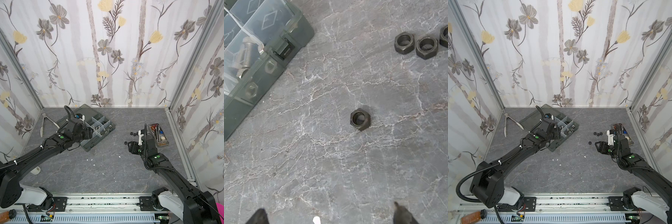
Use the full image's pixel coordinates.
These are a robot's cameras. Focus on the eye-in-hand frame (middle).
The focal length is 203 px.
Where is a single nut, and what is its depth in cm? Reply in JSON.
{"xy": [360, 118], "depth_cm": 23.6}
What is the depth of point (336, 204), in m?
0.221
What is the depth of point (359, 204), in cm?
21.0
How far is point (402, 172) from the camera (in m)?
0.202
